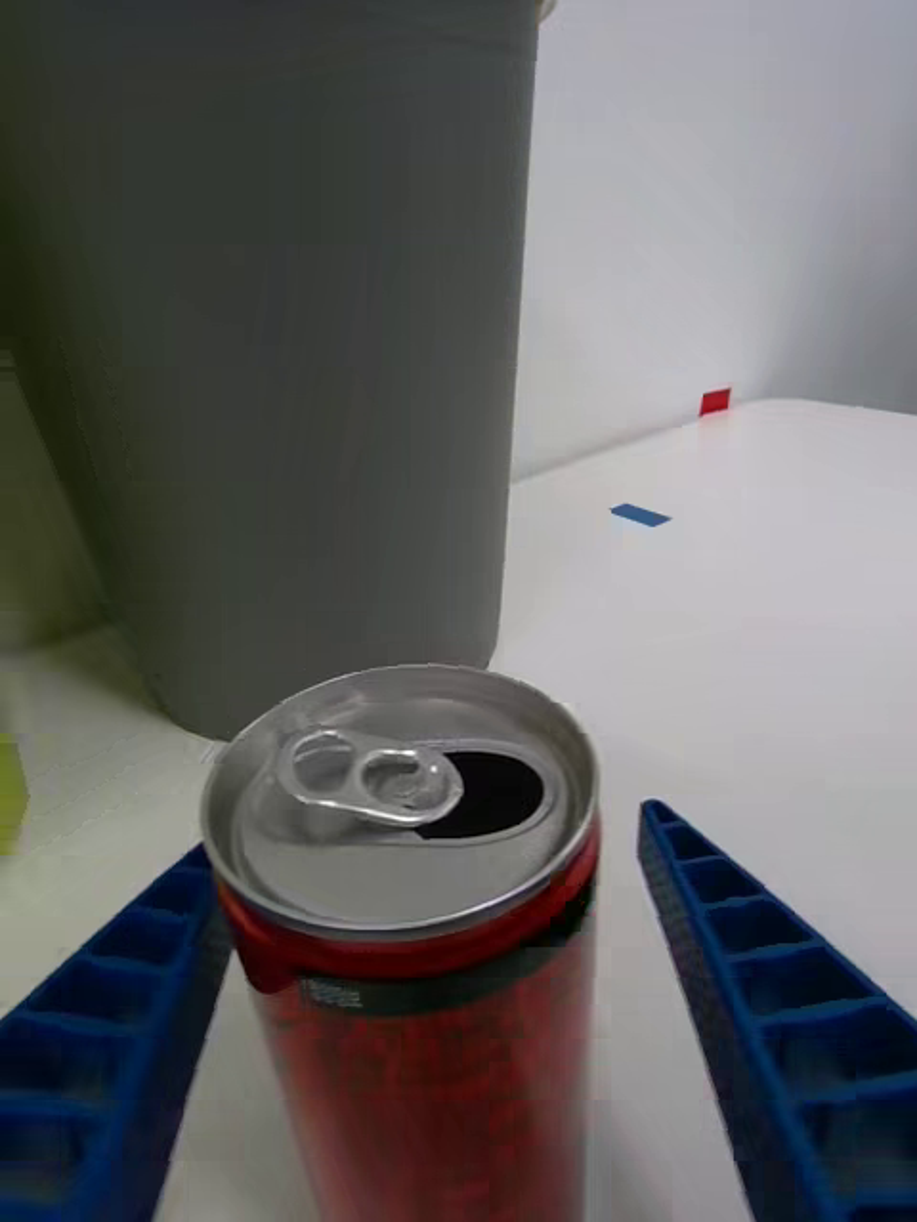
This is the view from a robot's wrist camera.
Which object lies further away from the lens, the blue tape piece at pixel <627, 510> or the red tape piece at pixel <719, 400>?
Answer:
the red tape piece
